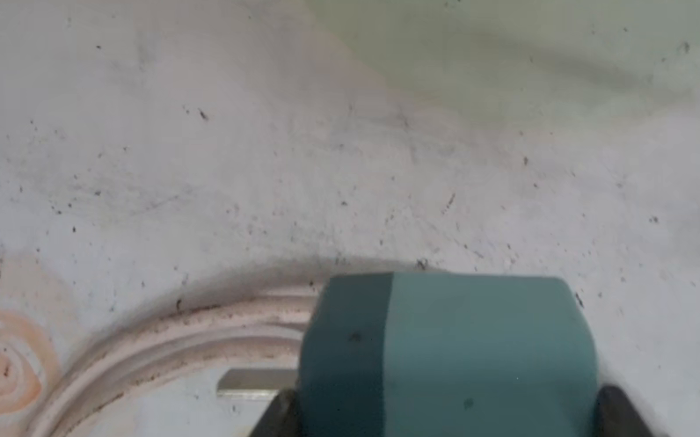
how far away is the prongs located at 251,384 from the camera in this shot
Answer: 206 millimetres
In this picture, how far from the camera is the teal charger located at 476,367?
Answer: 86 millimetres
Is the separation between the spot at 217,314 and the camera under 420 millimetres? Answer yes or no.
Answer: yes
